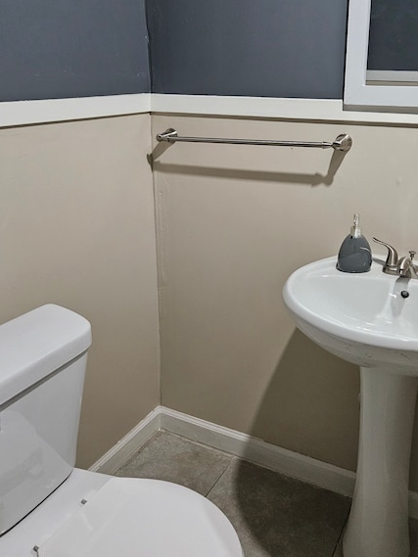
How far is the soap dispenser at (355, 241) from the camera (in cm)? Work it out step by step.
Edge pixels: (357, 215), (346, 273)
True size ~ 16.3 cm
Apparent size = sqrt((357 - 346)**2 + (273 - 215)**2) = 59 px
Focal length ~ 520 px
Depth = focal length * true size / apparent size = 520 * 16.3 / 59 = 143.7 cm
